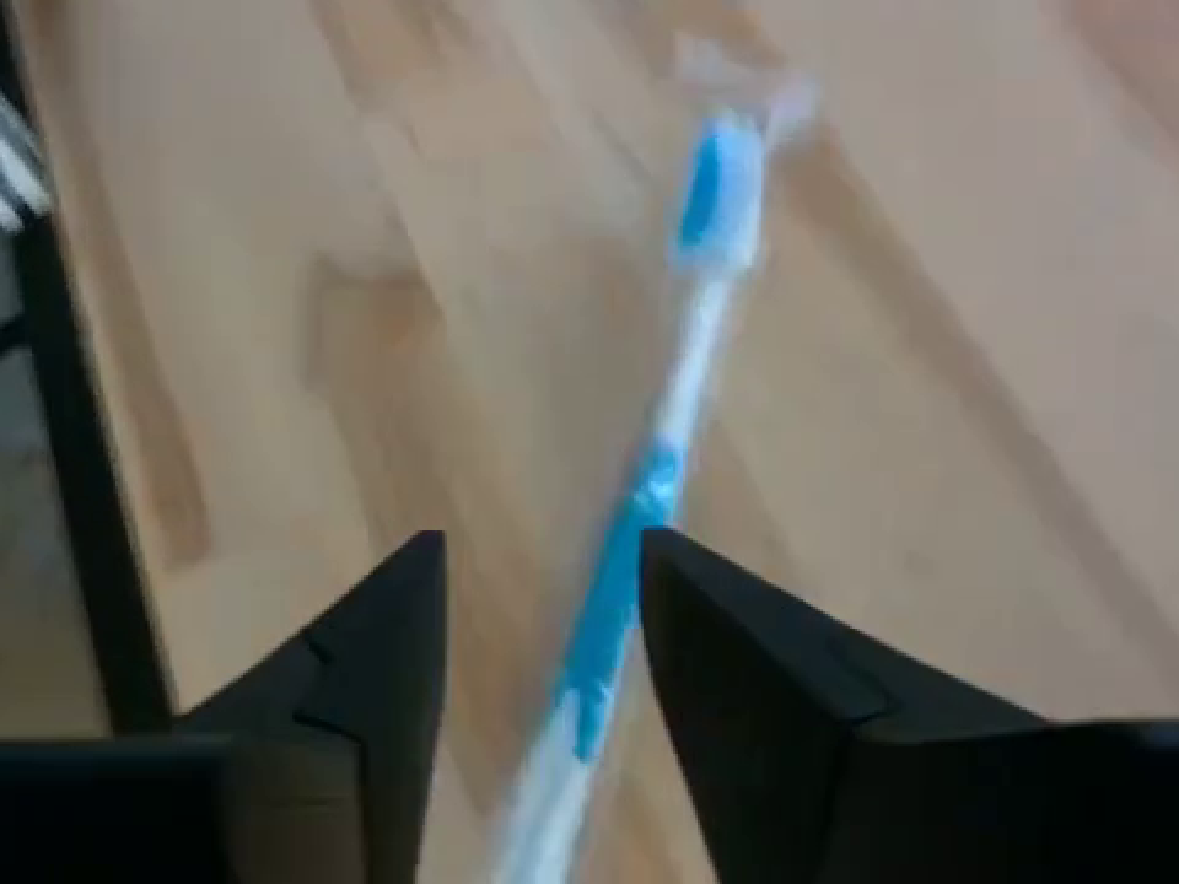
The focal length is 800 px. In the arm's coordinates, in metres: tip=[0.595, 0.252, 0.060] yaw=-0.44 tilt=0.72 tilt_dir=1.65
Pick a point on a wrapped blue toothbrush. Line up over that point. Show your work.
Wrapped blue toothbrush: pixel (657, 480)
Going straight down, the gripper lands at: (640, 591)
Offset right in the picture ≈ 0.005 m
Offset up in the picture ≈ 0.021 m
Picture right, in the arm's axes = (cos(yaw), sin(yaw)) = (cos(-0.44), sin(-0.44)) = (0.905, -0.426)
Picture up, in the arm's axes = (-sin(yaw), cos(yaw)) = (0.426, 0.905)
Move = offset right × picture right + offset up × picture up = 0.005 × (0.905, -0.426) + 0.021 × (0.426, 0.905) = (0.013, 0.017) m
Target = tip + move = (0.595, 0.252) + (0.013, 0.017) = (0.608, 0.269) m
Length of the move = √(0.013² + 0.017²) = 0.021 m
Lined up already (within 0.02 m)? 0.021 ≥ 0.02, so no
